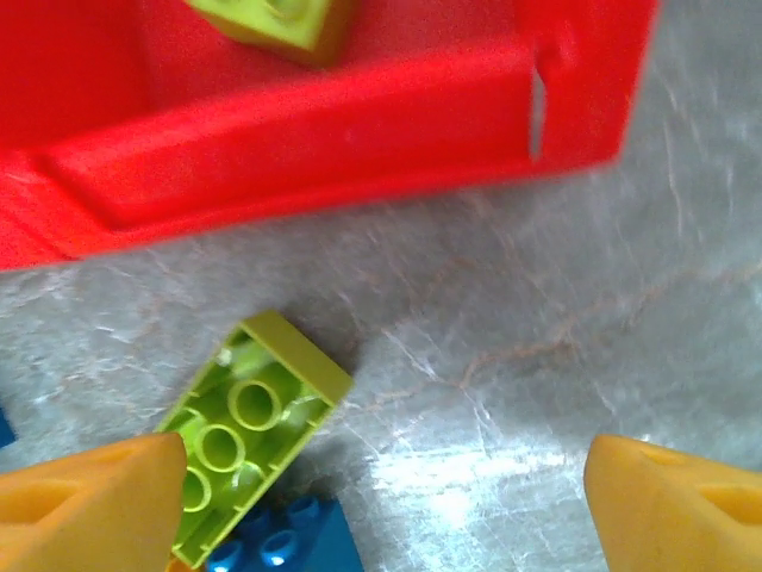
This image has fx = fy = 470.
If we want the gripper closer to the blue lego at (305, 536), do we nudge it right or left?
left
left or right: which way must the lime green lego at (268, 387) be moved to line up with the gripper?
right
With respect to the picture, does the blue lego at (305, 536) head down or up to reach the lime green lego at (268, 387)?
up
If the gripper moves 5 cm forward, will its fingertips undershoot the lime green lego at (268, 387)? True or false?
false
